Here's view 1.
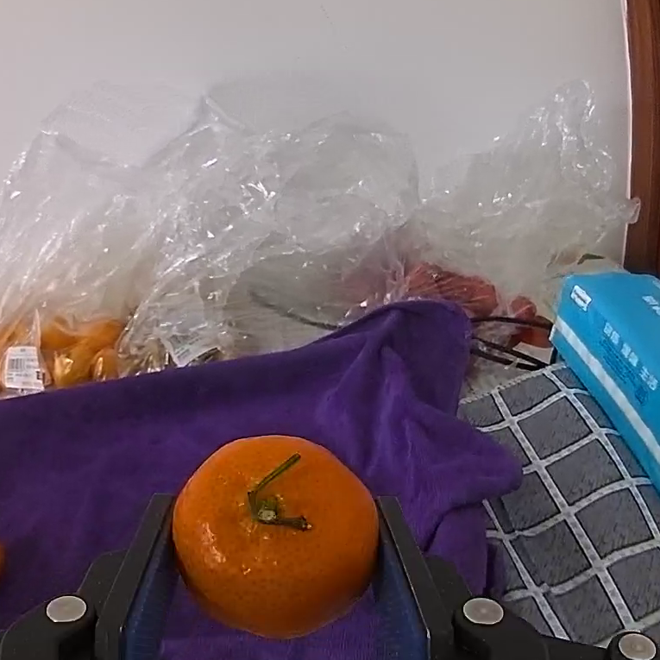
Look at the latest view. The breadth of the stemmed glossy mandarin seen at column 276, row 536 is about 4.1 centimeters.
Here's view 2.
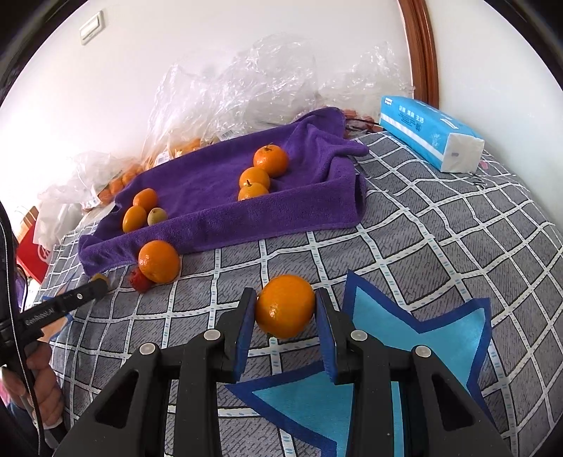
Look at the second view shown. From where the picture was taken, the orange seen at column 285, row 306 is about 9.9 centimeters away.
